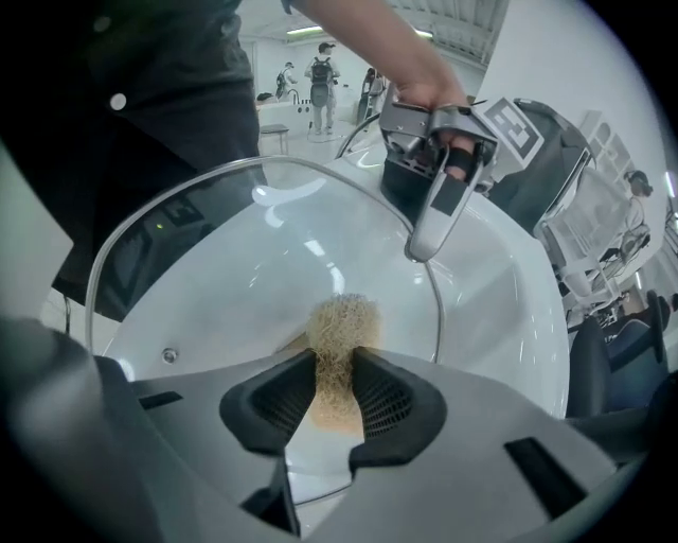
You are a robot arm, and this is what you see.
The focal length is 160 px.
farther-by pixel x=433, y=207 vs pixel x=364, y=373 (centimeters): 3.3
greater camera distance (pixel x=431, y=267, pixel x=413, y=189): pixel x=431, y=267
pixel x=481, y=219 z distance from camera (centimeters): 19.8
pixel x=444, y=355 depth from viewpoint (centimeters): 17.8
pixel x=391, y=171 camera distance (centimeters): 18.1
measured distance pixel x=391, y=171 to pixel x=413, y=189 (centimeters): 3.7
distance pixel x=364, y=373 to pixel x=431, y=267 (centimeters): 22.6
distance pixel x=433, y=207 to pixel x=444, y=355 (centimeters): 19.2
